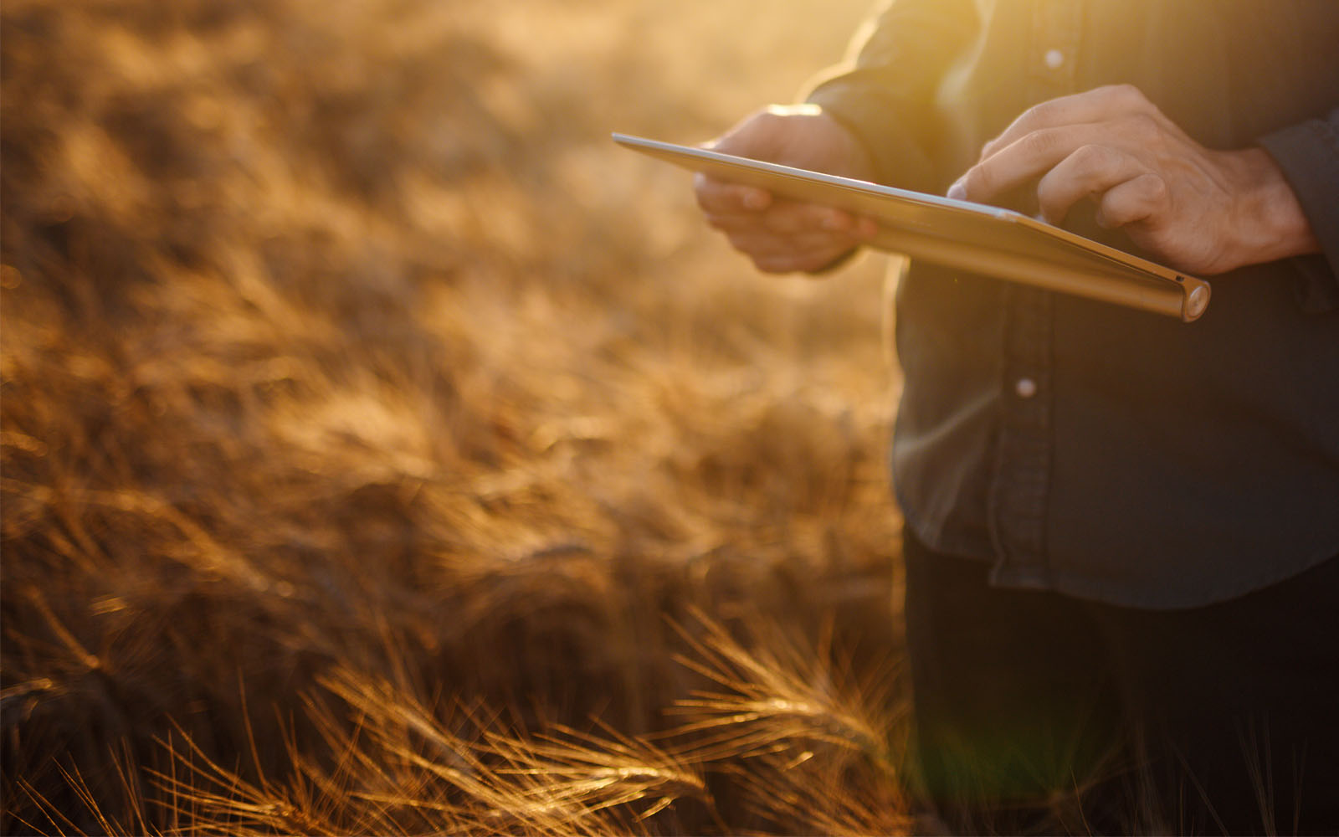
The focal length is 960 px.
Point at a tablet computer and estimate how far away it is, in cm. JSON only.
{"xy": [963, 234], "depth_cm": 37.6}
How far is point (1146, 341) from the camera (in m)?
0.425
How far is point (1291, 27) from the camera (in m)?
0.388
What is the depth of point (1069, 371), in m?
0.448
